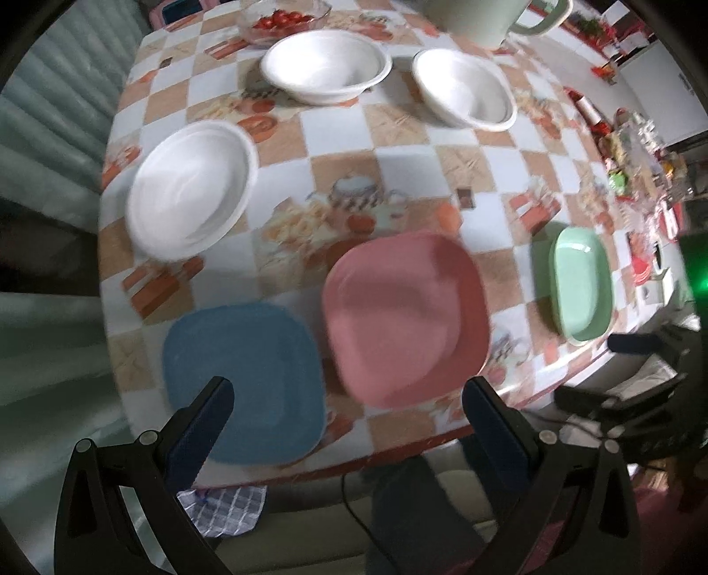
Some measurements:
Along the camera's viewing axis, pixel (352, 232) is 24.2cm out.
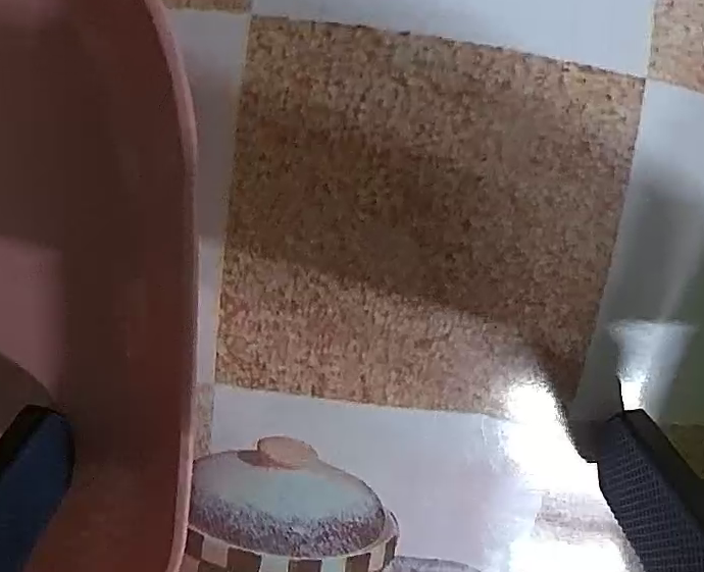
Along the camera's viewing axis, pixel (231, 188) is 10.1cm out.
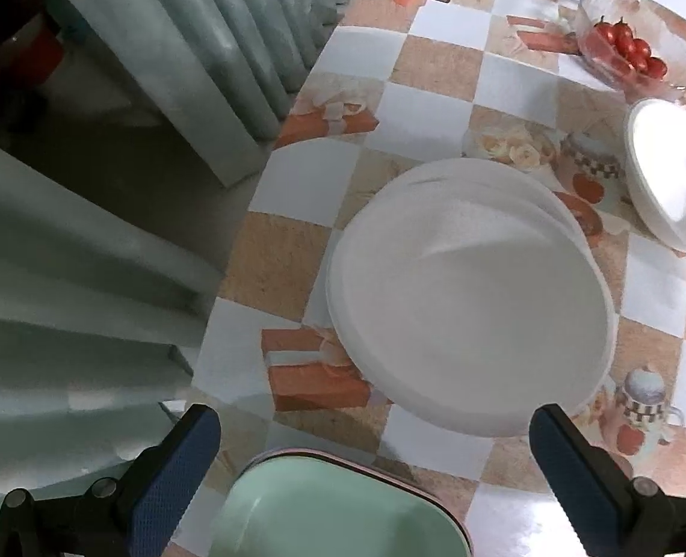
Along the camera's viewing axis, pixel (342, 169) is 24.0cm out.
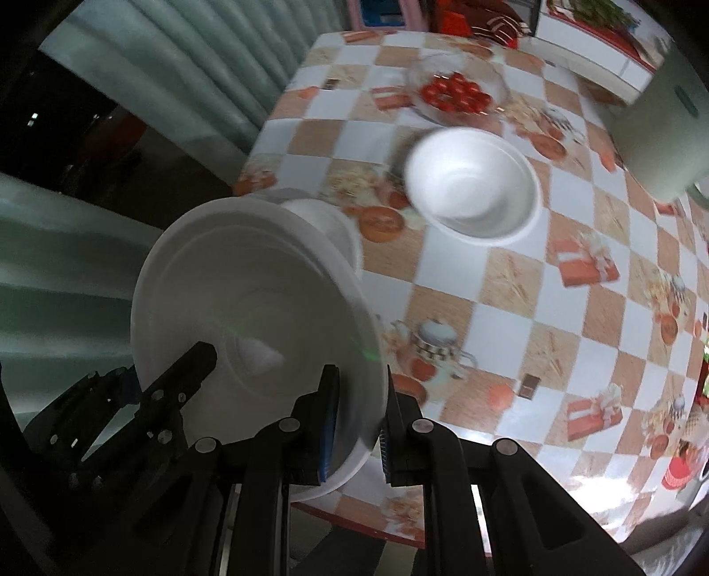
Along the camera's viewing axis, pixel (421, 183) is 24.0cm out.
